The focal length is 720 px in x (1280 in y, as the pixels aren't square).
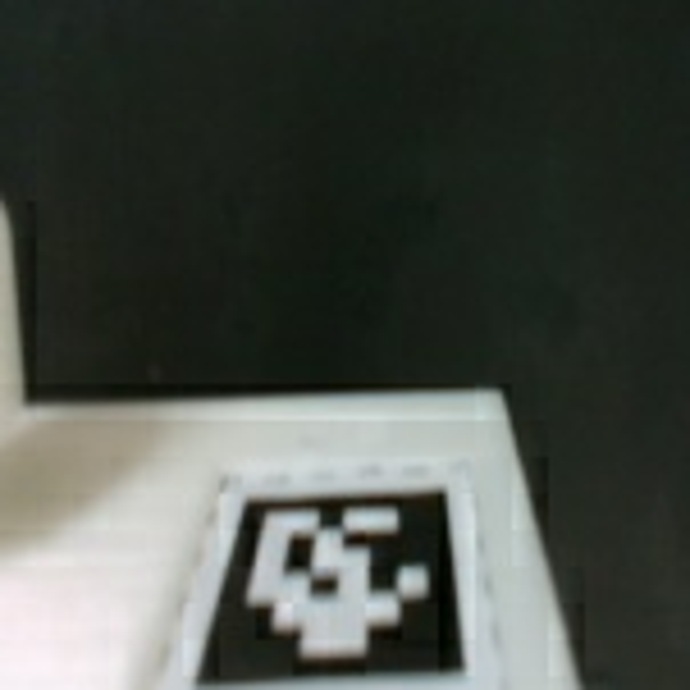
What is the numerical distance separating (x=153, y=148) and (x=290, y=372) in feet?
0.11

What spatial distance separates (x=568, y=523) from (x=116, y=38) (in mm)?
96

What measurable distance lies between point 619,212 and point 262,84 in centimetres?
6.5

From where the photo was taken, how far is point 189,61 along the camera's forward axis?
0.417 ft

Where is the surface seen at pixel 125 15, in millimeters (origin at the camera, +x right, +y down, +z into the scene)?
(-37, -31, 127)

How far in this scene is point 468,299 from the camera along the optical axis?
131 millimetres

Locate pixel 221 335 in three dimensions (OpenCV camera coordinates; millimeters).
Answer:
(-23, -1, 135)

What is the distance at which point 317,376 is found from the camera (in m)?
0.14

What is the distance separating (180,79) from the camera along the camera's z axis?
0.13 meters

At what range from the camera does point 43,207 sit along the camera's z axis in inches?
5.26

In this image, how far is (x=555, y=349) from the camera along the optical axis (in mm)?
131

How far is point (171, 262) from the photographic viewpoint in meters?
0.13

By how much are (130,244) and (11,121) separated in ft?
0.07

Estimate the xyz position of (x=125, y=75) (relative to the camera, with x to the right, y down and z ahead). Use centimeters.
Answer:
(-3.8, -2.6, 12.8)

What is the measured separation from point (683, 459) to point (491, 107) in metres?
0.05

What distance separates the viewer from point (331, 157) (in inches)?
5.05

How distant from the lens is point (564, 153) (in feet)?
0.41

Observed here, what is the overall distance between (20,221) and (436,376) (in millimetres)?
76
